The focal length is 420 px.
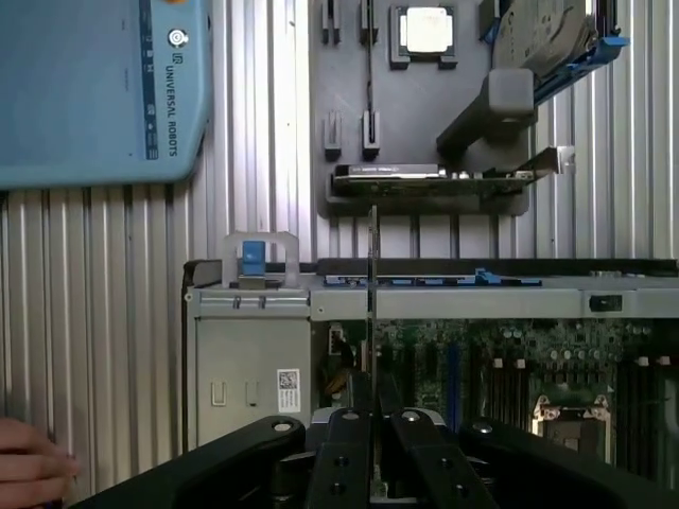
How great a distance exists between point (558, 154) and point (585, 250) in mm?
173

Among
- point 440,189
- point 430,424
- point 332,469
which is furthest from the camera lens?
point 440,189

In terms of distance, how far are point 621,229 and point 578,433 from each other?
20.5cm

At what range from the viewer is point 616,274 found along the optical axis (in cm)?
38.3

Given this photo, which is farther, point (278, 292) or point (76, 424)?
point (76, 424)

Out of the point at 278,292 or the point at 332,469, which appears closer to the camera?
the point at 332,469

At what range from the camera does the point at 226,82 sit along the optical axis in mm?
406

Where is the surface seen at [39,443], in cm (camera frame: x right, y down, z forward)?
(-27.6, 17.1, 38.2)

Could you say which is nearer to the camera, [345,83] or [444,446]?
[444,446]

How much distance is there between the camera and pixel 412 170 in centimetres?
33.1

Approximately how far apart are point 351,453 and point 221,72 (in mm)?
406

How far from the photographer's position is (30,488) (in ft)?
1.18

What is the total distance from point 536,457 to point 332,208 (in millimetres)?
329

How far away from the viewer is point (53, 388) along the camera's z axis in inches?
15.93

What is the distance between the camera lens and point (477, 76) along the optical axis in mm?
404

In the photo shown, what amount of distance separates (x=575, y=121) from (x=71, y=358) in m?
0.55

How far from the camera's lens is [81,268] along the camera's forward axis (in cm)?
40.4

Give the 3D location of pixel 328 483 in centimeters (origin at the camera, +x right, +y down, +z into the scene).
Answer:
(-0.2, 4.1, 7.7)

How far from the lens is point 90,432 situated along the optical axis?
0.41 m

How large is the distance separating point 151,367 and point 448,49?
1.373 feet

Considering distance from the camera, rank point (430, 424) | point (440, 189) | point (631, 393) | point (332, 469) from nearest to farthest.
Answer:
point (332, 469) → point (430, 424) → point (440, 189) → point (631, 393)

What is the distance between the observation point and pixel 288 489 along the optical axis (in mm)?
96

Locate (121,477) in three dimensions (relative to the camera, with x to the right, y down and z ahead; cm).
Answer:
(-21.4, 21.6, 40.7)
